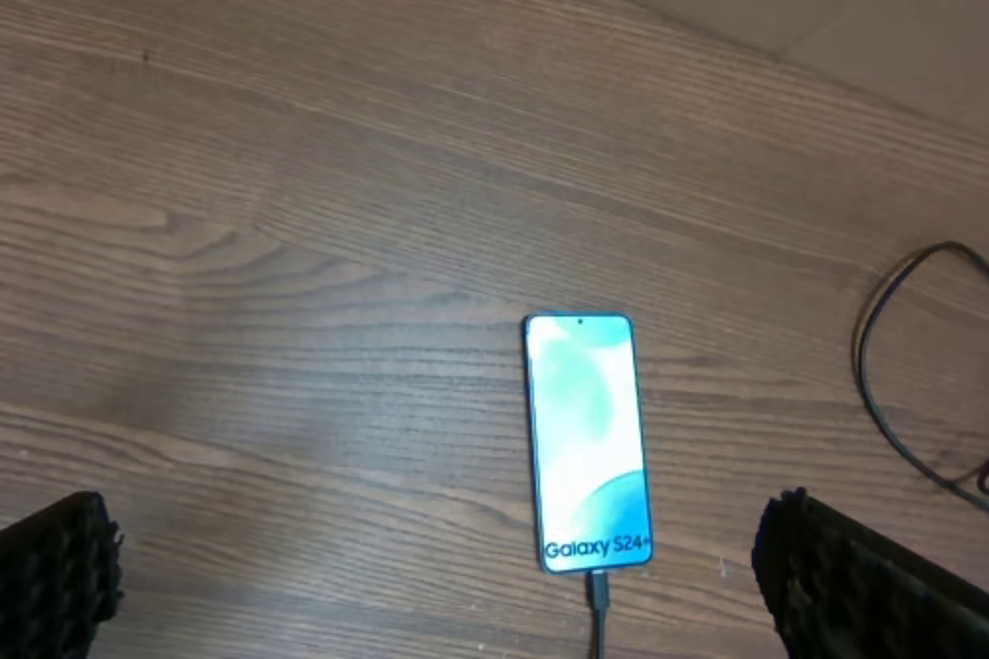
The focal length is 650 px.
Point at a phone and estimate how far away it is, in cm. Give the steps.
Position in the image: (578, 343)
Endpoints: (578, 312), (598, 569)
Span in pixels = sqrt((598 - 578)**2 + (569 - 312)**2) = 258 px
Real span ~ 15.8 cm
Distance = focal length * real span / span in pixels = 650 * 15.8 / 258 = 39.8 cm
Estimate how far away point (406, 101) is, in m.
0.425
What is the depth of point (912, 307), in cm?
50.1
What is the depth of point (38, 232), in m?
0.354
